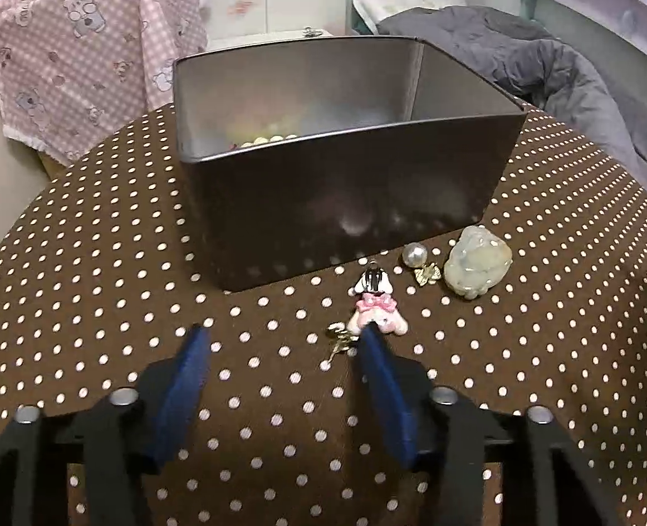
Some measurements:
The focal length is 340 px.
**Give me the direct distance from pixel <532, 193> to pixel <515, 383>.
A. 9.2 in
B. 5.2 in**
B. 5.2 in

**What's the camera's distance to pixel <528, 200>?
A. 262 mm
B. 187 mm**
B. 187 mm

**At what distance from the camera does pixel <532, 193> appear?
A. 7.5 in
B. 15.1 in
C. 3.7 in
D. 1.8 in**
A. 7.5 in

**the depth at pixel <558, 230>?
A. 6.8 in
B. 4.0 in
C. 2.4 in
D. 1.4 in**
A. 6.8 in

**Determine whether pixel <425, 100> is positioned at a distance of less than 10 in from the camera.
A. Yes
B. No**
A. Yes

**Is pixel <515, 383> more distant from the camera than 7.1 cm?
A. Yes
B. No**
A. Yes

